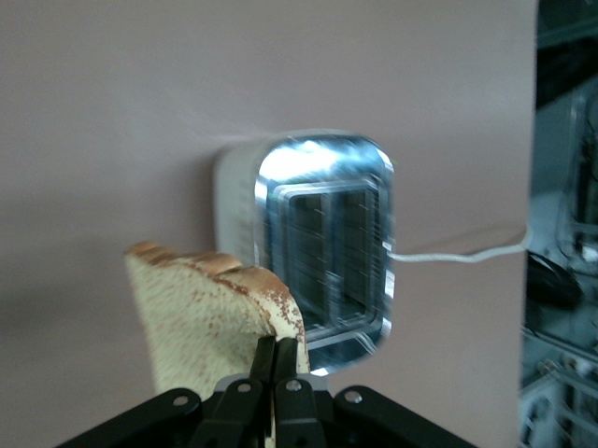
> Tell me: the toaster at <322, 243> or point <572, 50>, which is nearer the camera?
The toaster at <322, 243>.
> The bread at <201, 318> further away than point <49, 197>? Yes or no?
No.
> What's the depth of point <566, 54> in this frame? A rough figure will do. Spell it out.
One hundred twenty-four centimetres.
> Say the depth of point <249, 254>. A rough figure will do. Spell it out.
Thirty-five centimetres.
